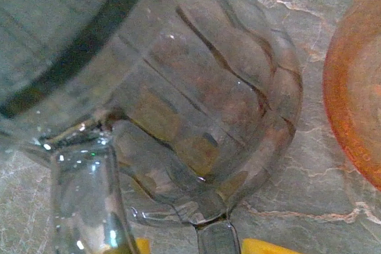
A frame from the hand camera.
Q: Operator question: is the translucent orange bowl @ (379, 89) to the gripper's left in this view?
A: no
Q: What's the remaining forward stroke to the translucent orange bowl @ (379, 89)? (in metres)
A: 0.038
